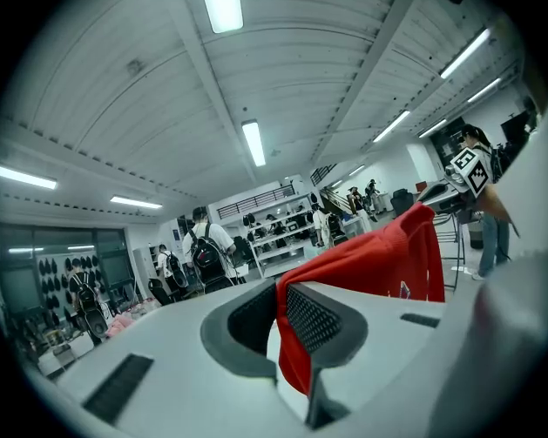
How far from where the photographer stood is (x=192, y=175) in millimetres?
2490

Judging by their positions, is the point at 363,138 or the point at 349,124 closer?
the point at 349,124

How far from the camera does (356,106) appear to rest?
5.636ft

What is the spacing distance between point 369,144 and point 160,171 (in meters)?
5.673

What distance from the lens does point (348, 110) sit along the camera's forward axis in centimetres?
162.0

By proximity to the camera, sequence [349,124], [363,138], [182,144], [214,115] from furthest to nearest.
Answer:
[363,138] → [349,124] → [182,144] → [214,115]

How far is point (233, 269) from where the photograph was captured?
4.931 feet

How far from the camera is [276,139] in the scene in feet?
7.732

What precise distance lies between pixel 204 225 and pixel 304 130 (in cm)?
245.8

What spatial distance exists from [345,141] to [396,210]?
2275mm

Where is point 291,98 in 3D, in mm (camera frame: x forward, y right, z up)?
(1440, 235, 1693)

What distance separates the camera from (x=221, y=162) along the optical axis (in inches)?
96.64

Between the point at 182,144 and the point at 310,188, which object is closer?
the point at 182,144

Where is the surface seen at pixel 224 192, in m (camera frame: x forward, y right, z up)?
(4.082, -1.613, 0.843)

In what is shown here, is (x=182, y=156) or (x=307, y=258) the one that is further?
(x=307, y=258)

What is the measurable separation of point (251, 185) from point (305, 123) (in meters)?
2.652

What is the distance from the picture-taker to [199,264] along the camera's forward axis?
126.7cm

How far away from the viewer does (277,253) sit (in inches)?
128.67

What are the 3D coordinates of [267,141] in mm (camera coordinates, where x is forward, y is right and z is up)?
(2330, -143, 1512)

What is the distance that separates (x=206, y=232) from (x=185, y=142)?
140.9 centimetres

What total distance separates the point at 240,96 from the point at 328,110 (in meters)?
1.521

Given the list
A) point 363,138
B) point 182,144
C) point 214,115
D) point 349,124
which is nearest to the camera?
point 214,115

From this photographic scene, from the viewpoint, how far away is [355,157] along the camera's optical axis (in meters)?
3.845
